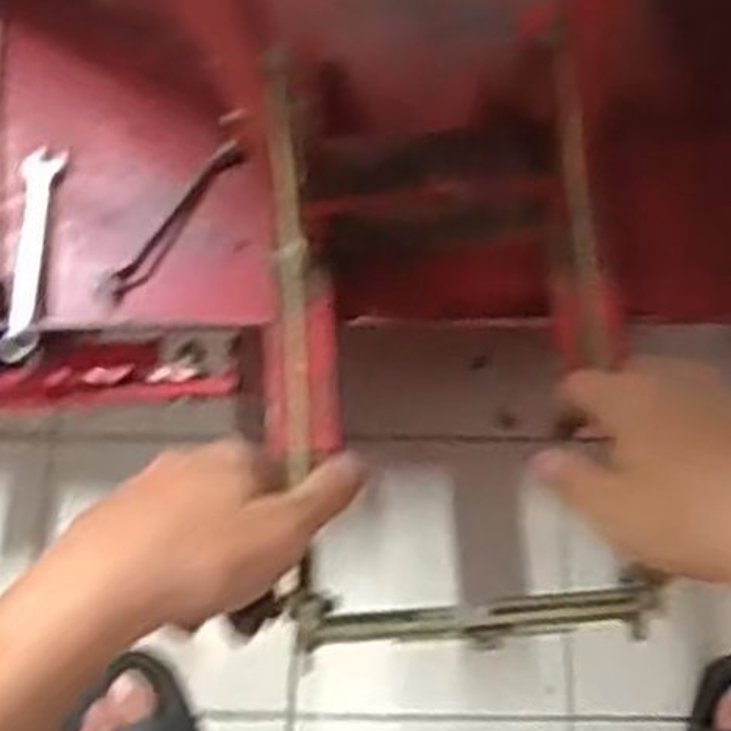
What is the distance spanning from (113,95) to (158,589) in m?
0.492

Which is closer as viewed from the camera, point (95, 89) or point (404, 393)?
point (95, 89)

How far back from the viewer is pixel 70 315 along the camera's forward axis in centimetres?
72.3

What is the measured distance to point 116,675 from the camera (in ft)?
2.667

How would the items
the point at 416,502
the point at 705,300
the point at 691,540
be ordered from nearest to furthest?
the point at 691,540
the point at 705,300
the point at 416,502

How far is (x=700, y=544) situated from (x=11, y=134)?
572 mm

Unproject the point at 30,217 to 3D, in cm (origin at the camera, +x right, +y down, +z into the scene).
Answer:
(-22.4, -10.1, 74.0)

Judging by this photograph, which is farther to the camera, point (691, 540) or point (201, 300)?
point (201, 300)

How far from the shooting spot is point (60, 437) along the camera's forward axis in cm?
88.9

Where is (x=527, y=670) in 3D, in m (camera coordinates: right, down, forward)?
(0.117, 0.215, 0.798)

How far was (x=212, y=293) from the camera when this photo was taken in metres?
0.736

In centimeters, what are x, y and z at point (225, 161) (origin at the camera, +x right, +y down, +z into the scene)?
(-9.4, -13.8, 72.8)

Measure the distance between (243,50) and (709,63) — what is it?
1.224ft

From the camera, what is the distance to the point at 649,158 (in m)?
0.687

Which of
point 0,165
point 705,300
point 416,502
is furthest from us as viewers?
point 416,502

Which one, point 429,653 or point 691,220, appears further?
point 429,653

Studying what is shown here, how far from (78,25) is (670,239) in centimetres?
44.2

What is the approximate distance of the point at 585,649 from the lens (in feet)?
2.638

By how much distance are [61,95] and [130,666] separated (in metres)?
0.403

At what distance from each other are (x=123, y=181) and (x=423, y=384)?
0.292 meters

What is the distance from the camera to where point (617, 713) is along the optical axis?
787 mm

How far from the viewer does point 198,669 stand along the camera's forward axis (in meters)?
0.827

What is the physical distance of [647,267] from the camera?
2.230 feet
